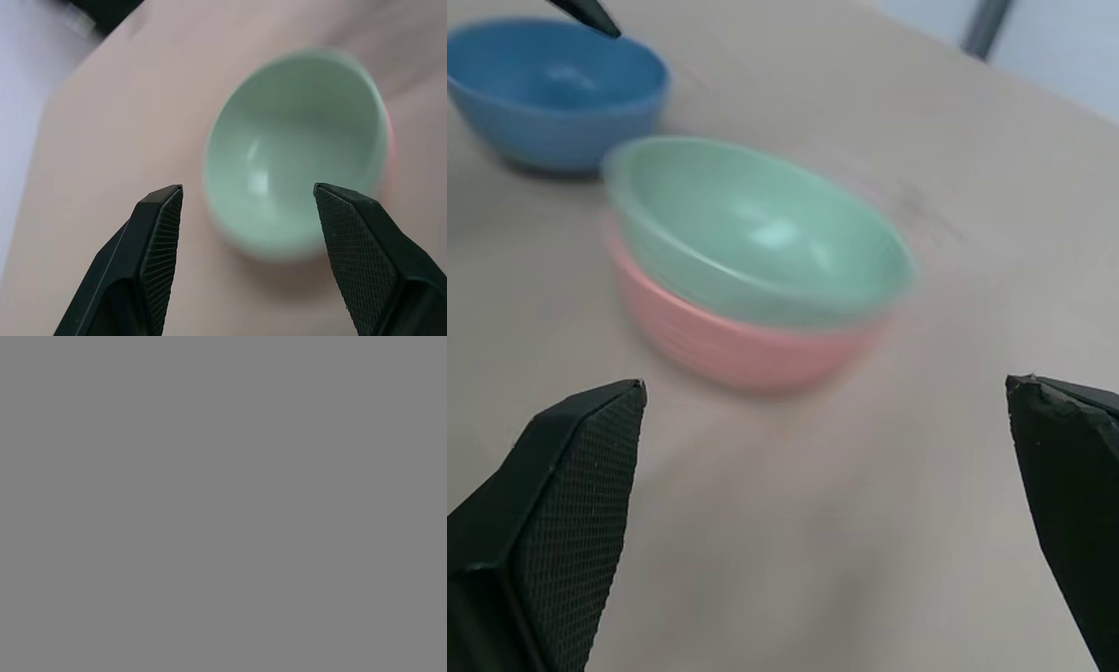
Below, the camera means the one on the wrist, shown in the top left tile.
**Question:** What's nearer the camera in this picture, the spot at pixel (413,250) or the spot at pixel (324,221)? Return JSON.
**Answer:** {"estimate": "spot at pixel (413,250)"}

**Question:** What's nearer the camera in this picture, the spot at pixel (175,208) or the spot at pixel (237,143)? Return JSON.
**Answer:** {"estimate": "spot at pixel (175,208)"}

**Question:** What's nearer the camera in this picture, the spot at pixel (367,245) or the spot at pixel (245,127)? Return JSON.
**Answer:** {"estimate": "spot at pixel (367,245)"}

**Question:** how far away is the spot at pixel (157,206) from the camera in this shot
In centimetres, please. Return JSON.
**Answer:** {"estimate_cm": 8}

**Question:** How far apart, point to point, are the spot at pixel (245,127) and the spot at pixel (157,206) in centimetres? Return JSON.
**Answer:** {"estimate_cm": 19}

